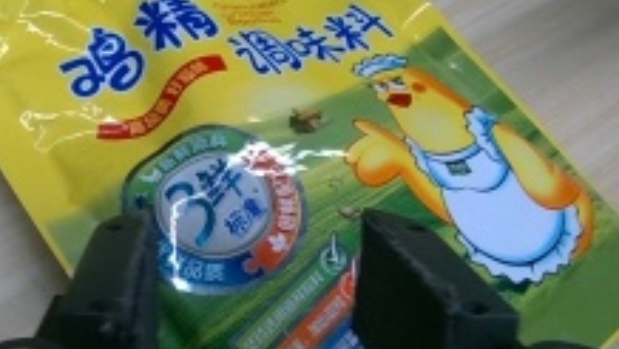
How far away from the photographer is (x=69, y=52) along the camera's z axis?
0.161m

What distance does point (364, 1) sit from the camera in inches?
8.41

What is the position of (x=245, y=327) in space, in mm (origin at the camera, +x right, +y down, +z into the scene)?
(-14, 32, 127)

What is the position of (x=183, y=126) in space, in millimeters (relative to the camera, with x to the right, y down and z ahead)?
(-31, -12, 151)

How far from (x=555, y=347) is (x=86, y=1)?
0.152 meters

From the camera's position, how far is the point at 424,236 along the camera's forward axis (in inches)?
3.79

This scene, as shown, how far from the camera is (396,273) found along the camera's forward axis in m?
0.090

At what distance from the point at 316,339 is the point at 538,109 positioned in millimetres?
141

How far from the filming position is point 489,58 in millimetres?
242

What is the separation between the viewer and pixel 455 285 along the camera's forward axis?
81mm

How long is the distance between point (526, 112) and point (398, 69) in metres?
0.046

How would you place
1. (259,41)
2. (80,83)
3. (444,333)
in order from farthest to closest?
(259,41)
(80,83)
(444,333)

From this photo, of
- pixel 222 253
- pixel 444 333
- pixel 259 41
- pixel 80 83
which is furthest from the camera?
pixel 259 41

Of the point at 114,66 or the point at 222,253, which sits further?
the point at 114,66

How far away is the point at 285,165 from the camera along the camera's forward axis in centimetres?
15.0

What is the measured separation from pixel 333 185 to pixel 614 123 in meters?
0.136

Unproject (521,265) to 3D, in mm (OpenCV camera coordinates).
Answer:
(50, 22, 158)

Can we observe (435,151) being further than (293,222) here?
Yes

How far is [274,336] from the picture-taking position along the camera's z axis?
12.7 cm

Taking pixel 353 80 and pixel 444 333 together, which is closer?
pixel 444 333

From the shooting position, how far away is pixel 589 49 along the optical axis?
0.865ft

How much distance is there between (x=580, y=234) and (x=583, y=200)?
1.4 cm
